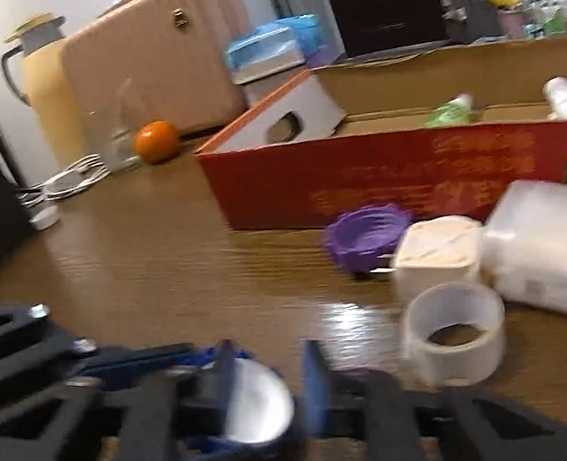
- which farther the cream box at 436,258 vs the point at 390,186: point at 390,186
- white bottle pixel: 565,98
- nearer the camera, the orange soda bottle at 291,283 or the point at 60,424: not in view
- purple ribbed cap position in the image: 365,236
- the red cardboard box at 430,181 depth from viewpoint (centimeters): 26
